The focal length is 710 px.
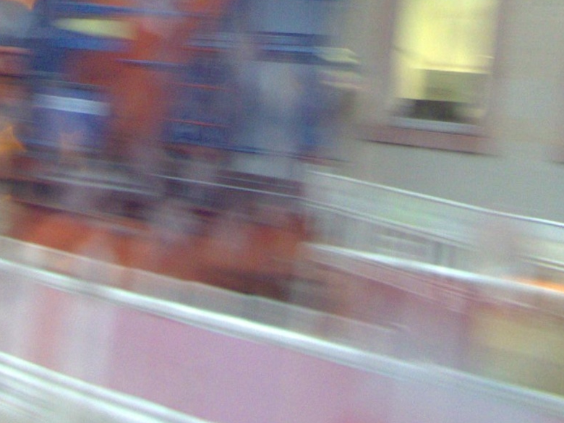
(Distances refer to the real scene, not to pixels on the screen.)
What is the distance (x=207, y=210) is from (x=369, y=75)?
2.91 metres

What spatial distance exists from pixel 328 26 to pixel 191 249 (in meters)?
3.43

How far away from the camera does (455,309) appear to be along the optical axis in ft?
22.1

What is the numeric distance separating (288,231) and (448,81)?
24.2ft

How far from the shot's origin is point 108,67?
5.48 metres

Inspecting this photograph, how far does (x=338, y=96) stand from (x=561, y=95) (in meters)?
2.58

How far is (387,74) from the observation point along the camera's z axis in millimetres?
9310

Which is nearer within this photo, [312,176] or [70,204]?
[70,204]

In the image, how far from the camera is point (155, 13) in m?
5.96

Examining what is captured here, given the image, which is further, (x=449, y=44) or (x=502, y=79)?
(x=449, y=44)

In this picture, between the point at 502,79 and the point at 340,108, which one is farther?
the point at 340,108

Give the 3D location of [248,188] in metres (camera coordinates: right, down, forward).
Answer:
(-0.40, -0.25, 8.26)

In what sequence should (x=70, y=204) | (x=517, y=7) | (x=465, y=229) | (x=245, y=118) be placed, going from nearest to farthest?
(x=70, y=204), (x=465, y=229), (x=517, y=7), (x=245, y=118)

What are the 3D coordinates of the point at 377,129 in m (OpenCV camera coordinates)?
(1.19, -1.03, 9.37)

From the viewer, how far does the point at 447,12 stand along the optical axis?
1396 cm

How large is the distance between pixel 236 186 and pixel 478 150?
319 cm

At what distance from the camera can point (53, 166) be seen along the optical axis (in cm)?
461

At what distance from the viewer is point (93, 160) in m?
4.73

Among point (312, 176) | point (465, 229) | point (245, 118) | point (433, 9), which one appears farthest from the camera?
point (433, 9)

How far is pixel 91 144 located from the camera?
15.4 ft

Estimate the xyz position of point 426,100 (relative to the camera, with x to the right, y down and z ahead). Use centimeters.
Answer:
(231, -175, 1198)

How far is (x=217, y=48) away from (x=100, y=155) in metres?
3.89

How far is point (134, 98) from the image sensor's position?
5.09 m
